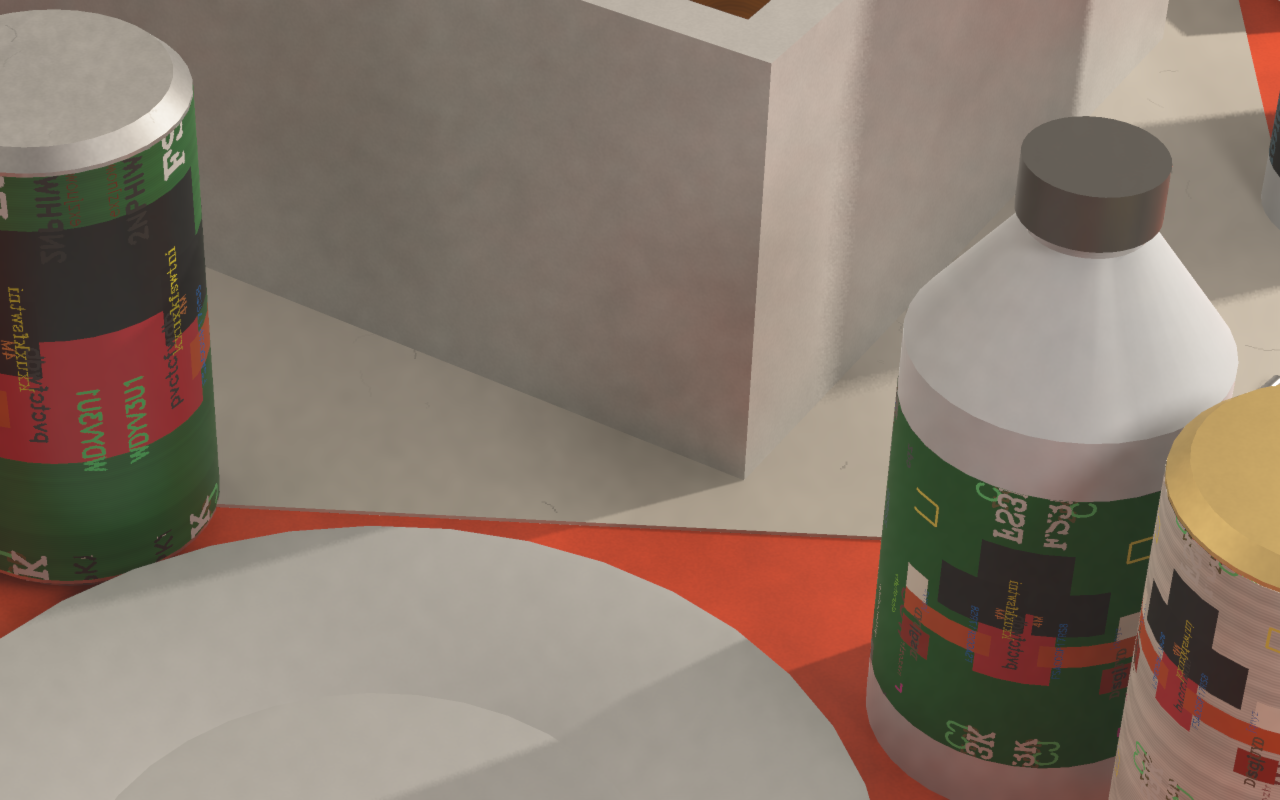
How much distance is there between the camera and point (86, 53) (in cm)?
68.0

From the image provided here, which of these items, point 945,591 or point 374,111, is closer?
point 945,591

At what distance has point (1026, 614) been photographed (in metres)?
0.64

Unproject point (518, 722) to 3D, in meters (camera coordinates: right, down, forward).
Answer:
(-0.027, 0.072, 0.685)

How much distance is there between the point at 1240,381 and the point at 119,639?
30.1 centimetres

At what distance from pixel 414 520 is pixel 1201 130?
28.8 cm

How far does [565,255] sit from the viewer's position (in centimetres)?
75.4

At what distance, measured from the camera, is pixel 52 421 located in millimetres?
687

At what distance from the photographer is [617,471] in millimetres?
763

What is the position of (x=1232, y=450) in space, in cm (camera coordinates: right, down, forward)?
(11.2, 1.0, 57.9)

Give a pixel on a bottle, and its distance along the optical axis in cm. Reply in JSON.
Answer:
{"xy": [1036, 473], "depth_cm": 61.6}

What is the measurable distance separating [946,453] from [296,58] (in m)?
0.23

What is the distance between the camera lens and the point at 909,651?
0.66 meters

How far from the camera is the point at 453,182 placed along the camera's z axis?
762 mm

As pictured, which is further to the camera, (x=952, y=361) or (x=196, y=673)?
(x=196, y=673)

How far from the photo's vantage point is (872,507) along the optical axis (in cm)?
75.5

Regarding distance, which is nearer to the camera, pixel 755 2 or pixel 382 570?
pixel 382 570

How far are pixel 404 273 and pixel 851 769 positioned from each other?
0.656ft
